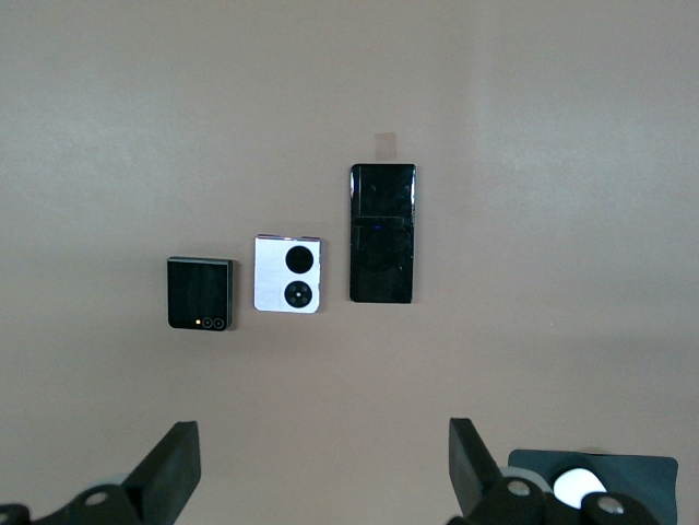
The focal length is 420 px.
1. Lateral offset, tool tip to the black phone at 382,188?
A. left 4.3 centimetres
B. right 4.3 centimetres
B
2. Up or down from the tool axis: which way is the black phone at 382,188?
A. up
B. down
A
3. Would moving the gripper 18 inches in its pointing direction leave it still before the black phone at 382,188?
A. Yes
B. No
B
